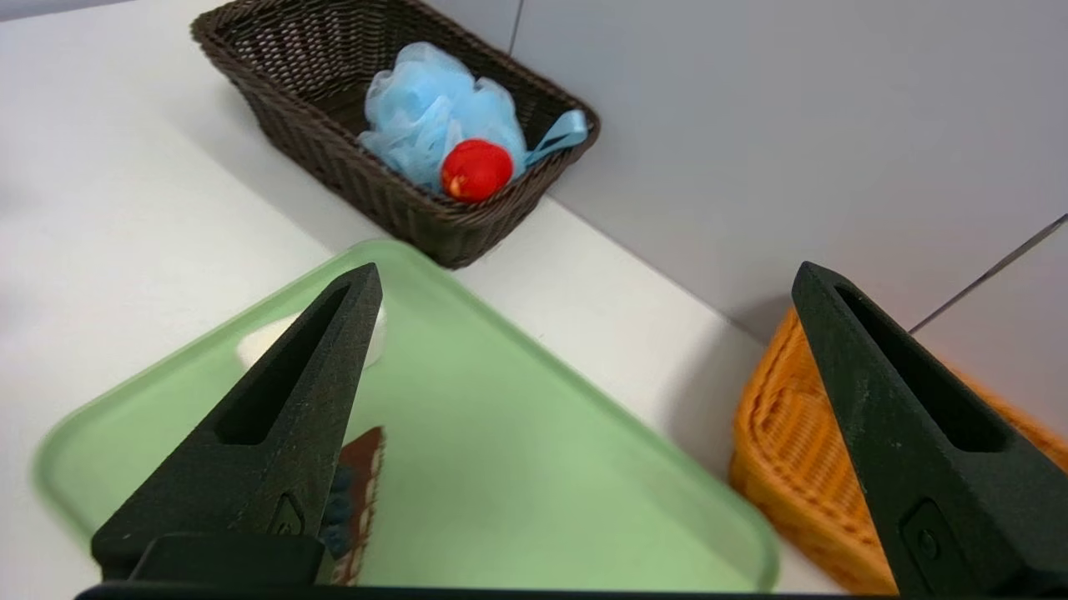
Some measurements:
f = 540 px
(1) How do I get the tray located at (x=543, y=497) to the location of the red rubber duck located at (x=476, y=167)? Answer in camera directions: left/right, up/down, forward/back. Use millimetres.
Solution: Left by 43 mm, up by 213 mm, forward by 5 mm.
(2) In the robot's view, is the red rubber duck located at (x=476, y=167) wider than 80 mm? Answer yes or no.
Solution: No.
